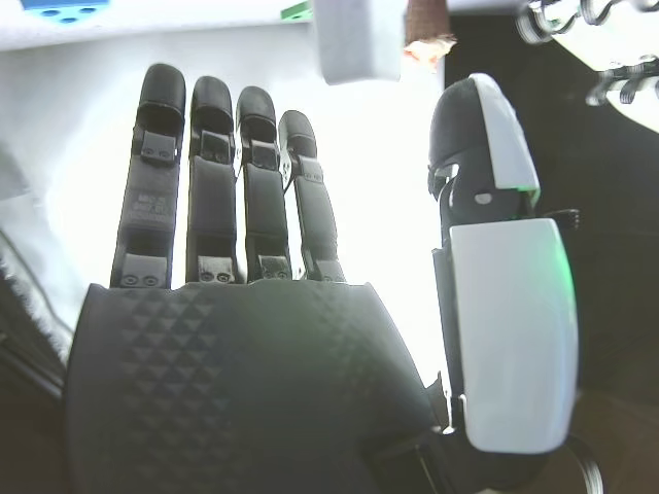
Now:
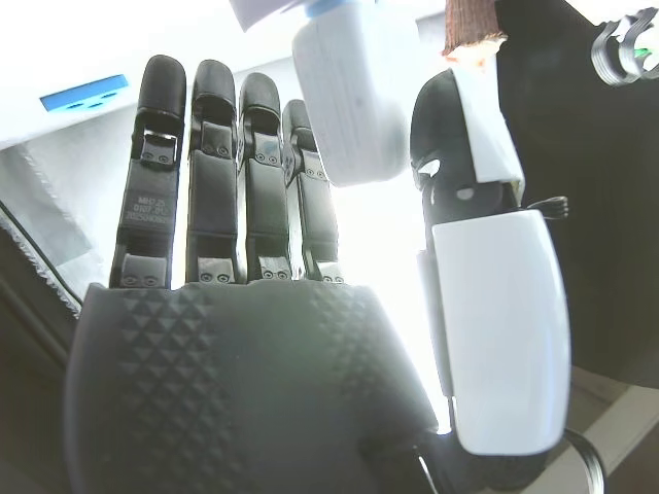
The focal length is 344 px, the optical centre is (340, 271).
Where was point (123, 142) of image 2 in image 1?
[79, 78]
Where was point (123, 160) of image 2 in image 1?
[76, 97]
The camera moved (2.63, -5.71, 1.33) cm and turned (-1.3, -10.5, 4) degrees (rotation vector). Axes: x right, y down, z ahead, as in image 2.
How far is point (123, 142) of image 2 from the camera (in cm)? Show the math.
Same point in image 1: (79, 78)
Lens distortion: too large to triangulate
Depth ≈ 43.6 cm
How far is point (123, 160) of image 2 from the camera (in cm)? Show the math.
Same point in image 1: (76, 97)
Lens distortion: too large to triangulate
Depth ≈ 44.2 cm
